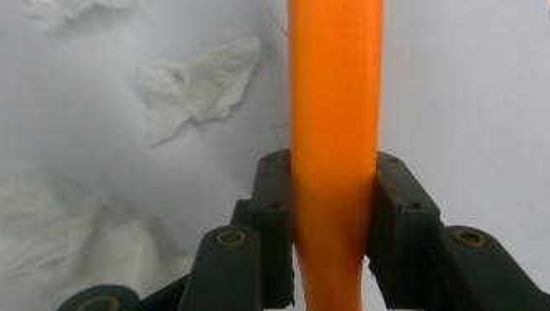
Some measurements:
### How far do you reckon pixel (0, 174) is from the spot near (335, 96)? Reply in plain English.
The real-world distance between pixel (0, 174) and the spot near (335, 96) is approximately 6.0 inches.

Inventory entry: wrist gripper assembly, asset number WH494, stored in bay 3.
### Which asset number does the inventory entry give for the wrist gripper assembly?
The asset number given is WH494.

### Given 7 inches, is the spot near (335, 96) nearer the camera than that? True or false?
True.

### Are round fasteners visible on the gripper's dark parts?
Yes, they are

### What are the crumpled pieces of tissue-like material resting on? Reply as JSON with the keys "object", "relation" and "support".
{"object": "crumpled tissue-like pieces", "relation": "on", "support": "pale flat surface"}

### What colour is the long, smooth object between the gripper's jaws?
Orange

